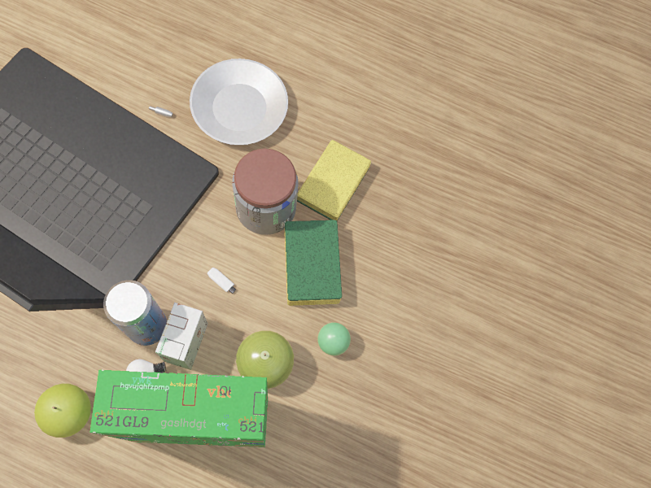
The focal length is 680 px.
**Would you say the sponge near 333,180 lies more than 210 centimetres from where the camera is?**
No.

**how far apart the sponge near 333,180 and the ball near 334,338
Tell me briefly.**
Somewhere around 22.6 centimetres.

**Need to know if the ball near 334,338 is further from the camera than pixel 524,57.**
No.

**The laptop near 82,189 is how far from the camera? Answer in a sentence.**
The depth is 93.4 centimetres.

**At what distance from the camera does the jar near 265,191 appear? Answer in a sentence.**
That's 84.7 centimetres.

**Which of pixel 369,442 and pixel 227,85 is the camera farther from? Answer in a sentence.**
The farther one is pixel 227,85.

